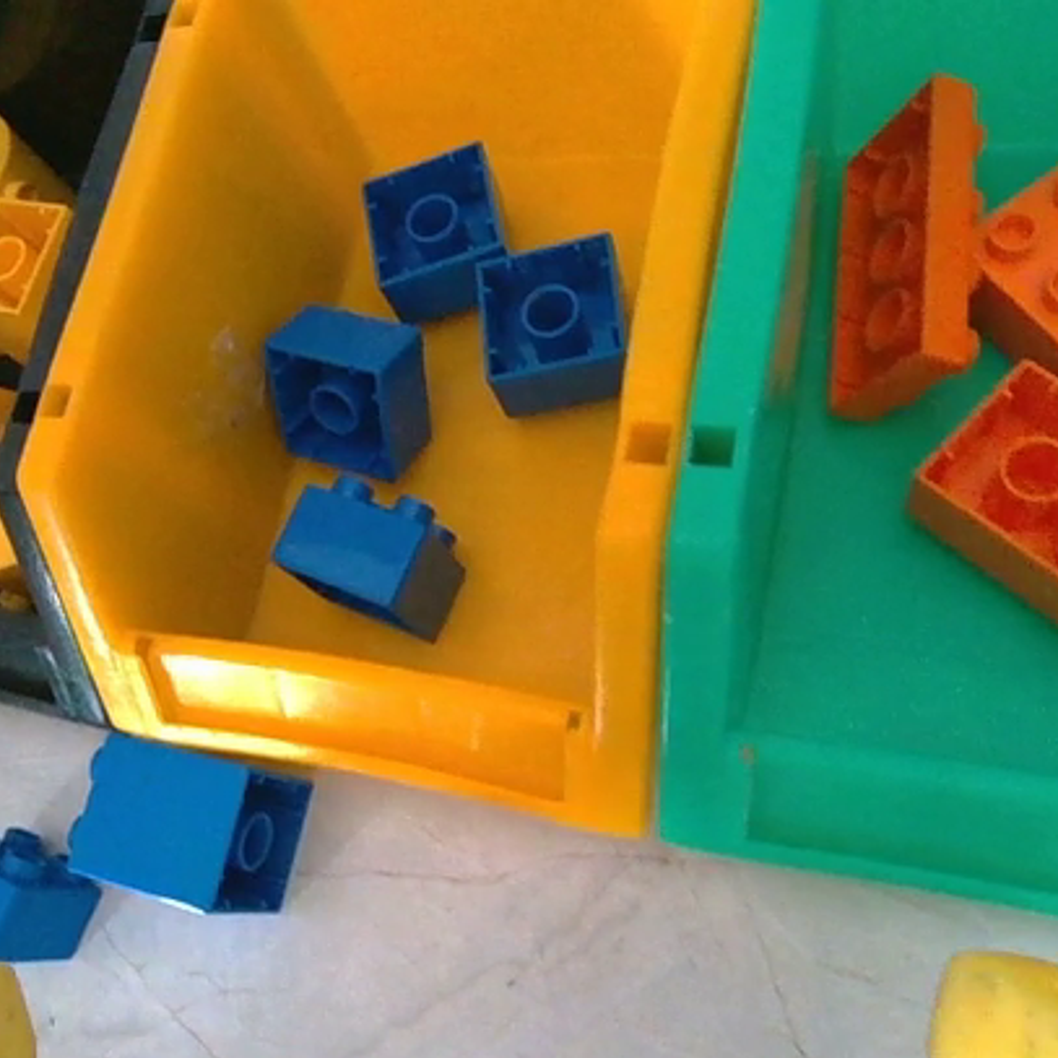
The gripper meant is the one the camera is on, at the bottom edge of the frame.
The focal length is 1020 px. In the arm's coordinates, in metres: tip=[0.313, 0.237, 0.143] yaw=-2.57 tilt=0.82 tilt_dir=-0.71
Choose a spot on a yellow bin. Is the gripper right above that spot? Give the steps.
Yellow bin: pixel (399, 716)
Where the gripper would land: (657, 982)
Error right in the picture ≈ -0.040 m
Error up in the picture ≈ 0.050 m
Picture right, in the arm's axes = (cos(yaw), sin(yaw)) = (cos(-2.57), sin(-2.57)) = (-0.841, -0.541)
Picture up, in the arm's axes = (-sin(yaw), cos(yaw)) = (0.541, -0.841)
Move = error right × picture right + error up × picture up = -0.040 × (-0.841, -0.541) + 0.050 × (0.541, -0.841) = (0.061, -0.020) m
Goal = tip + move = (0.313, 0.237) + (0.061, -0.020) = (0.374, 0.217) m
Distance to move = √(0.061² + (-0.020)²) = 0.064 m
Lined up (within 0.02 m)? 0.064 ≥ 0.02, so no
